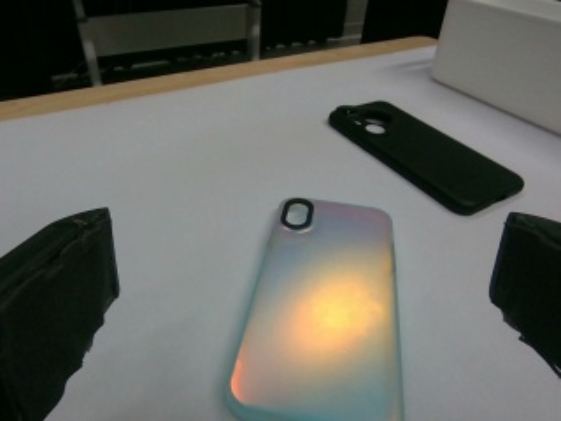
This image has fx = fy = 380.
### Would you say the white bin at pixel [544, 67] or the black phone case at pixel [423, 153] is farther from the camera?
A: the white bin
B: the black phone case
A

### Report the point-to-point distance between the white bin at pixel [544, 67] and pixel [214, 53].
A: 207.9cm
B: 124.6cm
A

### What's the as-the-crow-flies distance from pixel [121, 313] to the iridescent phone case at pixel [326, 307]?
A: 5.7cm
B: 3.1cm
C: 10.5cm
C

### For this image, is the iridescent phone case at pixel [326, 307] less than 13cm away from the camera?
A: Yes
B: No
B

### Which of pixel [121, 313] or pixel [156, 199] is the shorter distance from the camera?
A: pixel [121, 313]
B: pixel [156, 199]
A

### how far apart pixel [537, 292] and the black phone case at pixel [423, 153]
A: 11.7cm
B: 17.4cm
C: 25.9cm
C

### Which object, pixel [537, 292] or pixel [340, 316], has more distance to the camera?
A: pixel [340, 316]
B: pixel [537, 292]
A

